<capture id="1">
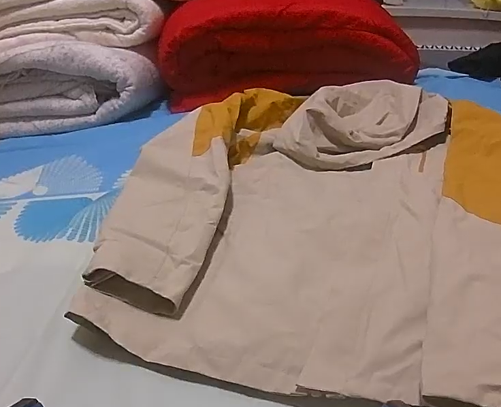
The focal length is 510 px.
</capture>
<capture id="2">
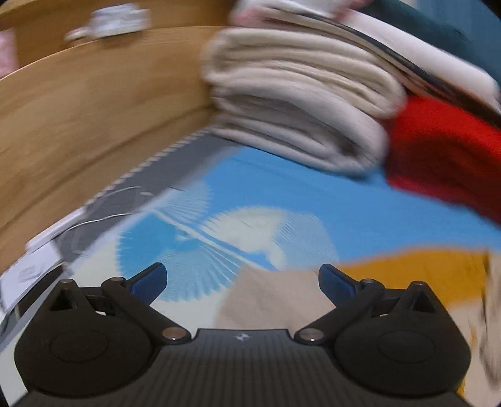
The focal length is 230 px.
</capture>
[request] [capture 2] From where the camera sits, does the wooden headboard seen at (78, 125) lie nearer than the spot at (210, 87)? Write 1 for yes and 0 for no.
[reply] 1
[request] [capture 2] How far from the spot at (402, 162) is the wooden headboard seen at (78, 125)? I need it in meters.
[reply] The Euclidean distance from the wooden headboard seen at (78, 125) to the spot at (402, 162) measures 0.870 m.
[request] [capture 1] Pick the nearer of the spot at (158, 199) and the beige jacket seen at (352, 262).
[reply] Of the spot at (158, 199) and the beige jacket seen at (352, 262), the shallower in depth is the beige jacket seen at (352, 262).
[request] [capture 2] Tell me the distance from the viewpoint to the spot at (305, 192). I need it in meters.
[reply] The spot at (305, 192) is at a depth of 0.568 m.
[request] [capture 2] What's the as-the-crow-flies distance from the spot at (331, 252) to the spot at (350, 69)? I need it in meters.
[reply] The distance from the spot at (331, 252) to the spot at (350, 69) is 0.485 m.
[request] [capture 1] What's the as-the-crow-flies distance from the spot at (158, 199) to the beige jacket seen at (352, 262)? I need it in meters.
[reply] Going straight from the spot at (158, 199) to the beige jacket seen at (352, 262) covers 0.288 m.
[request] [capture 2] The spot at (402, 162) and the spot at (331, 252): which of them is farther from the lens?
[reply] In terms of distance to the camera, between the spot at (402, 162) and the spot at (331, 252) the larger belongs to the spot at (402, 162).
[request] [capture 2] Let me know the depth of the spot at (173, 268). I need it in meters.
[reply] From the look of it, the spot at (173, 268) is 0.416 m from the camera.
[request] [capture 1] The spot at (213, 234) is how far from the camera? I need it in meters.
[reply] The spot at (213, 234) has a depth from the camera of 0.616 m.
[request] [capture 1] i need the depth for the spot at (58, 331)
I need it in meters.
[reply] Seen from the camera, the spot at (58, 331) lies at a depth of 0.532 m.
